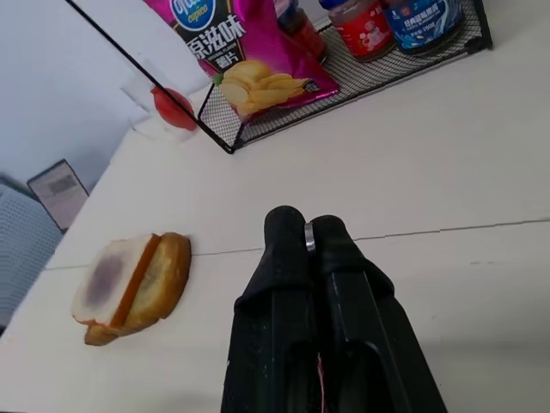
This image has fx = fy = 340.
> Is it the case that pixel (497, 378) is closer to the camera than pixel (446, 108)? (yes/no)
yes
> Find which of pixel (190, 268) and pixel (186, 360) lies farther from the camera.
pixel (190, 268)
> How far does the camera sit from pixel (406, 21) in millimeters? Roughly is fine. Just the number.
280
> Need to know the nearer one: pixel (510, 110) or pixel (485, 47).
pixel (510, 110)
